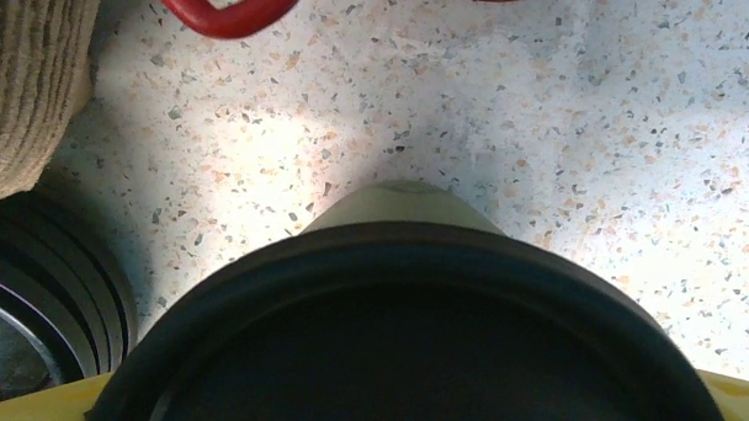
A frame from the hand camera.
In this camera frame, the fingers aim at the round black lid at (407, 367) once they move up.
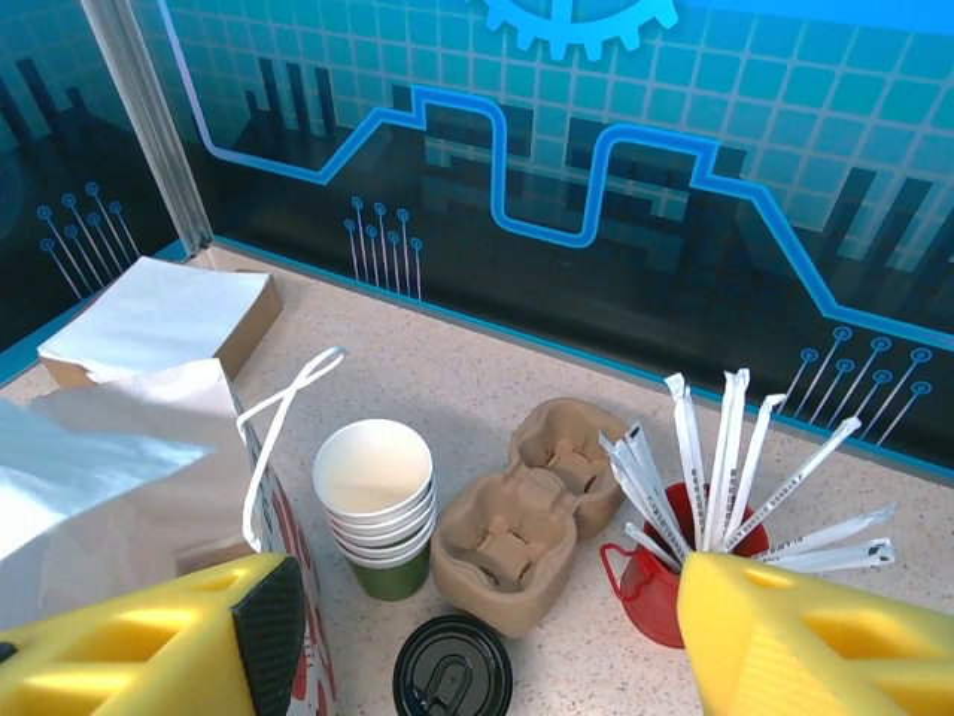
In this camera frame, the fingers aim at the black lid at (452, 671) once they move down.
